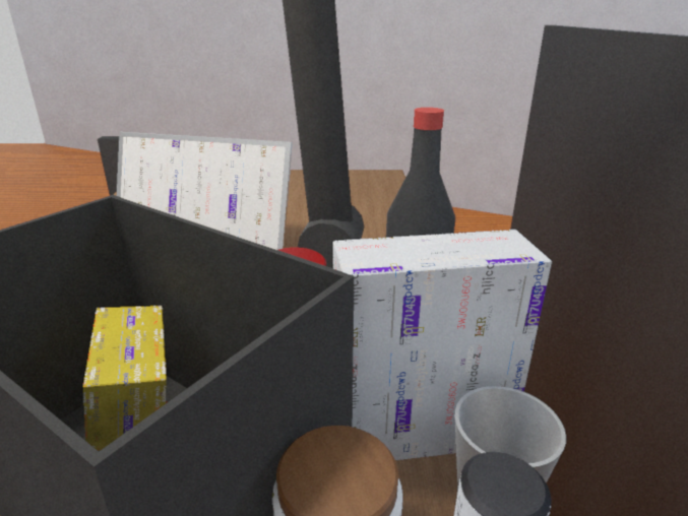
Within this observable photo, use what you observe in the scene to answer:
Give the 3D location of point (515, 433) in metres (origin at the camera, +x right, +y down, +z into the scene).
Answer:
(0.151, 0.154, 0.437)

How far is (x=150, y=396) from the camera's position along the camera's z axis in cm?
39.3

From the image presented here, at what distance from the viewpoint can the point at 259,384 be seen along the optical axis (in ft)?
0.958

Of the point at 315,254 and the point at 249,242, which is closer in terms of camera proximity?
the point at 249,242

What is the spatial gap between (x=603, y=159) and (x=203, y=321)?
80.2 centimetres

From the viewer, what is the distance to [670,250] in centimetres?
74.1

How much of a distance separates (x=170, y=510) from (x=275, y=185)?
0.612 metres

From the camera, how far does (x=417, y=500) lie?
17.36 inches

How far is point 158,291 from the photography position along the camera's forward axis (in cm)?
51.5

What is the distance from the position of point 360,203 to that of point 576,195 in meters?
0.455

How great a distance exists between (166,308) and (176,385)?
0.104 metres

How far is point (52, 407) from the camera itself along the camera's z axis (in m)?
0.507

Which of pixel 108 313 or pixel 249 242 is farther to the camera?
pixel 108 313

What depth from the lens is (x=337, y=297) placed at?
34.2 cm

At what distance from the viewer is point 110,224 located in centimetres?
50.5

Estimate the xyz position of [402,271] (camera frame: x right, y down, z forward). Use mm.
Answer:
(46, 11, 382)
